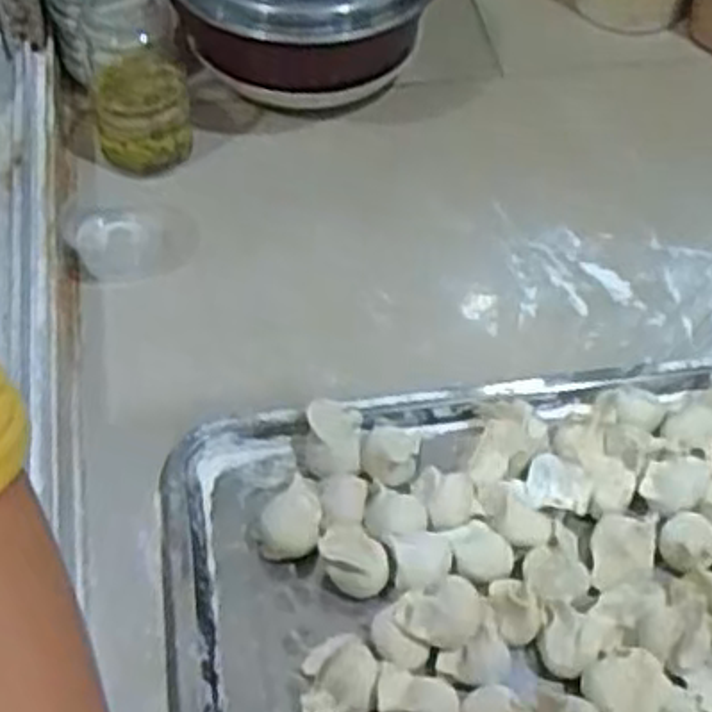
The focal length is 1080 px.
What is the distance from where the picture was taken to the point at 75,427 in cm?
66.0

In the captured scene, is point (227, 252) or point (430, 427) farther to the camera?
point (227, 252)

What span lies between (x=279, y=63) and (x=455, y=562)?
0.392 meters

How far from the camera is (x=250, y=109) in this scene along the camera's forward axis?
835mm

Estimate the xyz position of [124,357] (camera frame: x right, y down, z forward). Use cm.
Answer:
(-15.0, 0.1, 70.8)

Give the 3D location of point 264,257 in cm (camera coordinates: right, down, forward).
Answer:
(-6.3, -6.8, 75.6)

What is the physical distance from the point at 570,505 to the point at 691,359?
0.154 meters

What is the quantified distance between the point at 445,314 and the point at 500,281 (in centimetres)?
5.4

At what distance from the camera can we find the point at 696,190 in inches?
32.33

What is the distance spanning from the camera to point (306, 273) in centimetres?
74.7

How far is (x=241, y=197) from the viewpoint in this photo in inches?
30.79

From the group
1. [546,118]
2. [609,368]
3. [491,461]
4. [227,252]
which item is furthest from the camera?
[546,118]

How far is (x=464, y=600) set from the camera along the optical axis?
562 mm

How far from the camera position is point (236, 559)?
0.619 metres

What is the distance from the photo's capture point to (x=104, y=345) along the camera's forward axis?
71.5cm

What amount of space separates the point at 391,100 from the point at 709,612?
0.470m

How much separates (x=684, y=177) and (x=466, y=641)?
1.490 feet

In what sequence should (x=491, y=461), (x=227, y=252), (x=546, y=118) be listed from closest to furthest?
(x=491, y=461) → (x=227, y=252) → (x=546, y=118)

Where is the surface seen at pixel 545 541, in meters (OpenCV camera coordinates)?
(0.106, 0.104, 0.603)

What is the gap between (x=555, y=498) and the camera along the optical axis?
0.605m

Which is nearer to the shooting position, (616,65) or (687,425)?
(687,425)

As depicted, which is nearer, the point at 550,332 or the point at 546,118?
the point at 550,332

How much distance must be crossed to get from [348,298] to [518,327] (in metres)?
0.116
